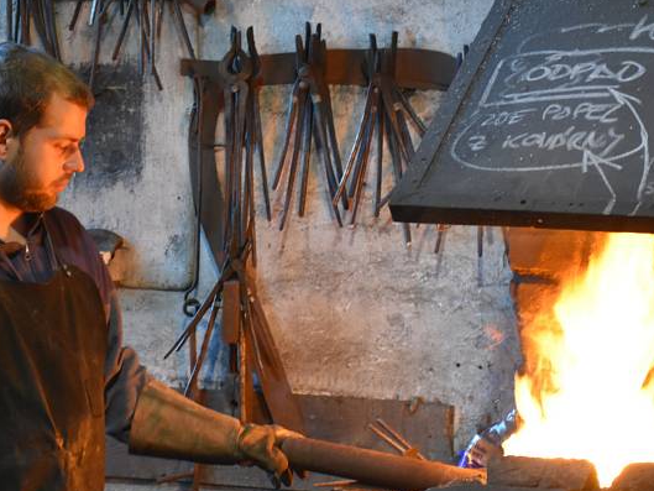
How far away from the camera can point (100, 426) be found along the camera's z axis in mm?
2705

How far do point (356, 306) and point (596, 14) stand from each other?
55.8 inches

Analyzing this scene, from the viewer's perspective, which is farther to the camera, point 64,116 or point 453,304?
point 453,304

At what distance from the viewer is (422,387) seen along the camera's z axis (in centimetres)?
404

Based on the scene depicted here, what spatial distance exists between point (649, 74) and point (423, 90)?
52.4 inches

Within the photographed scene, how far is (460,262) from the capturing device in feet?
13.2

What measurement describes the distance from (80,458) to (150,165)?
69.5 inches

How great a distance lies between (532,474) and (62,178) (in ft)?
3.53

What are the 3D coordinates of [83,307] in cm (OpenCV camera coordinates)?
(-48, 12, 267)

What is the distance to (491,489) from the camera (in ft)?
8.71

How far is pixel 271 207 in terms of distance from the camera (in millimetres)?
4127

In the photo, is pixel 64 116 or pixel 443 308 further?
pixel 443 308

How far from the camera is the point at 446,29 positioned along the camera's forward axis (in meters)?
4.02

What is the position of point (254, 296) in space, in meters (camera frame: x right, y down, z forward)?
(-0.22, 0.15, 4.03)

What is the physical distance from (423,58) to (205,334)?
103cm

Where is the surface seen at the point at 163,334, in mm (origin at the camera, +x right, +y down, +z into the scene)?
(-507, 276, 4231)

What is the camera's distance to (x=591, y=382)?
12.0ft

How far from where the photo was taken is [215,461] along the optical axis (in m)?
2.93

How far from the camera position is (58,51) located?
13.9ft

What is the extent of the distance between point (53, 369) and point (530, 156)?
102 cm

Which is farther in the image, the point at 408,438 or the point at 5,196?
the point at 408,438
